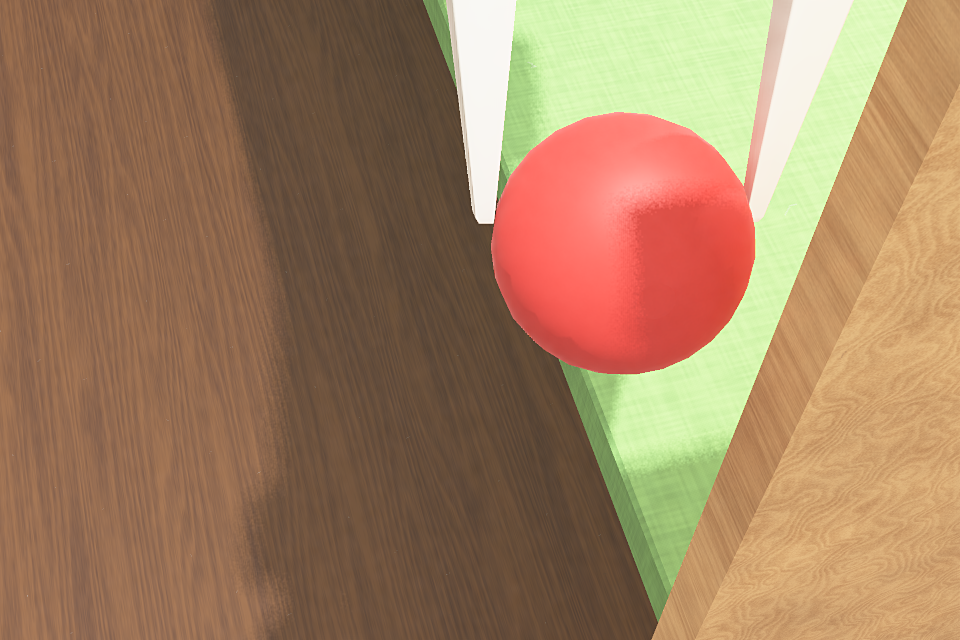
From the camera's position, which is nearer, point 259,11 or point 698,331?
point 698,331

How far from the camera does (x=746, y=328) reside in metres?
0.555

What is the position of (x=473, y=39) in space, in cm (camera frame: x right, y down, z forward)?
(-0.2, -6.8, 31.6)

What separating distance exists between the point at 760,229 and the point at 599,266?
0.931ft

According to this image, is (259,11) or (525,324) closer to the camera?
(525,324)

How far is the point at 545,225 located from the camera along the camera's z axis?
324 millimetres

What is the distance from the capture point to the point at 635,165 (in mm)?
321

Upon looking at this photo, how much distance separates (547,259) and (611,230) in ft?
0.059

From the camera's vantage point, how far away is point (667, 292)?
0.323 metres

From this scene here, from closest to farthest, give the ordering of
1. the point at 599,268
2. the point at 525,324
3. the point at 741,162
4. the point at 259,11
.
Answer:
the point at 599,268 < the point at 525,324 < the point at 741,162 < the point at 259,11

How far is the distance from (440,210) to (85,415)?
0.524 m

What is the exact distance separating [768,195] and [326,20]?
65.11 inches

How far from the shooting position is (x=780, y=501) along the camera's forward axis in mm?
350

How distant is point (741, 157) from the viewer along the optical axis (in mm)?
609

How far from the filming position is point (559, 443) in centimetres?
154.2

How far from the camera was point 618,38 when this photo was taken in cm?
65.0

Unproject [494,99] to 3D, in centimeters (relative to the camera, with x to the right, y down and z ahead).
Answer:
(0.4, -5.5, 32.5)

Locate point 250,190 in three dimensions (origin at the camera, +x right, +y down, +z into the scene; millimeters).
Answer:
(-307, -173, 1742)

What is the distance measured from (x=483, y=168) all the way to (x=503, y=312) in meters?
1.310

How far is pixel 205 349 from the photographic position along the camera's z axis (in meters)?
1.599

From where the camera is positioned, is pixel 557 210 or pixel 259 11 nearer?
pixel 557 210

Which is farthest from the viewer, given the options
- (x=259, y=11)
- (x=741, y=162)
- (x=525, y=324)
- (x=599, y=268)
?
(x=259, y=11)

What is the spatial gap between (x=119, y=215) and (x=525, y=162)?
4.775 feet
